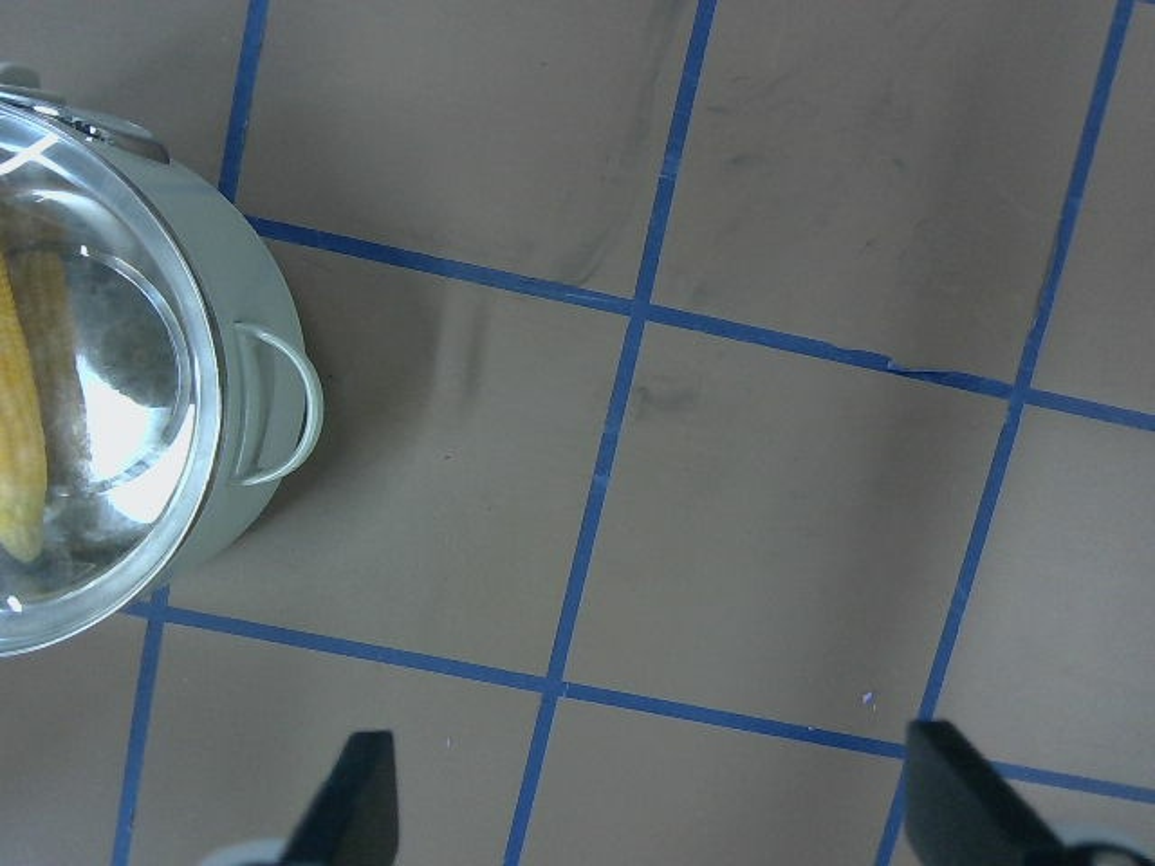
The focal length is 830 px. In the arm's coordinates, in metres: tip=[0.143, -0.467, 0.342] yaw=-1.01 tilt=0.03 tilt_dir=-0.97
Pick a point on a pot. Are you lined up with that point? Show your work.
Pot: pixel (244, 423)
Spot straight below the gripper: (584, 478)
Gap right in the image: about -0.154 m
Gap up in the image: about 0.047 m
Image right, in the arm's axes = (cos(yaw), sin(yaw)) = (cos(-1.01), sin(-1.01)) = (0.532, -0.847)
Image up, in the arm's axes = (-sin(yaw), cos(yaw)) = (0.847, 0.532)
Move = gap right * image right + gap up * image up = -0.154 * (0.532, -0.847) + 0.047 * (0.847, 0.532) = (-0.042, 0.155) m
Target = tip + move = (0.143, -0.467) + (-0.042, 0.155) = (0.101, -0.312) m
Length of the move = sqrt((-0.042)^2 + 0.155^2) = 0.161 m
Lined up (within 0.02 m)? 0.161 >= 0.02, so no
